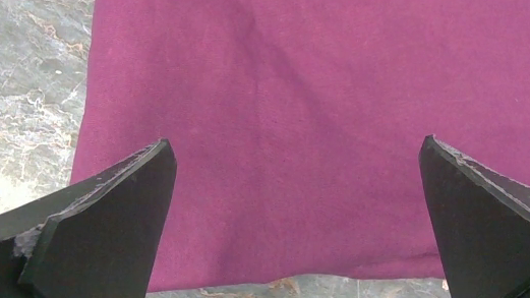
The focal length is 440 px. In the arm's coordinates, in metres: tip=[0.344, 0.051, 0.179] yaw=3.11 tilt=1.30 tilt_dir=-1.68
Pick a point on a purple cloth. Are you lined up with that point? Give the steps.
Purple cloth: at (343, 12)
Where the gripper would land if it went straight down: (247, 196)
Error right in the image ≈ 0.065 m
Error up in the image ≈ 0.137 m
Image right, in the arm's axes = (cos(yaw), sin(yaw)) = (cos(3.11), sin(3.11)) = (-1.000, 0.032)
Image up, in the arm's axes = (-sin(yaw), cos(yaw)) = (-0.032, -1.000)
Move = error right × image right + error up × image up = 0.065 × (-1.000, 0.032) + 0.137 × (-0.032, -1.000) = (-0.069, -0.135) m
Target = tip + move = (0.344, 0.051) + (-0.069, -0.135) = (0.275, -0.084) m
Distance to move = √((-0.069)² + (-0.135)²) = 0.152 m
Lined up (within 0.02 m)? 0.152 ≥ 0.02, so no
